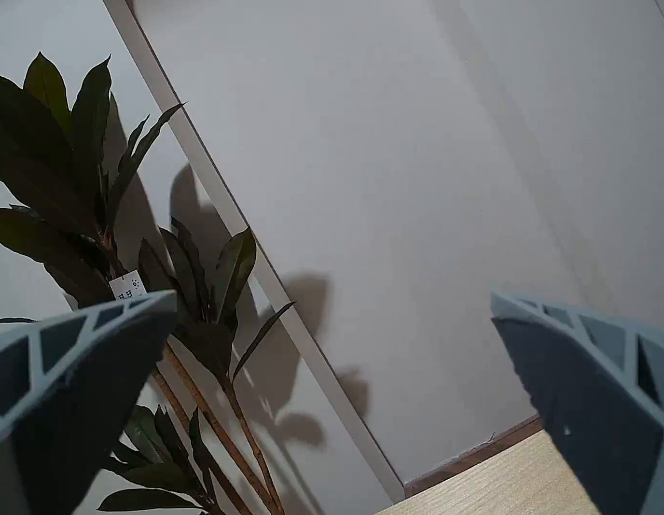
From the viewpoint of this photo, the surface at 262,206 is 1.39 m away.
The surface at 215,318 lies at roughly 1.16 m from the camera.
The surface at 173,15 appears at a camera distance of 1.27 m.
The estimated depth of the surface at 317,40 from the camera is 1.27 m.
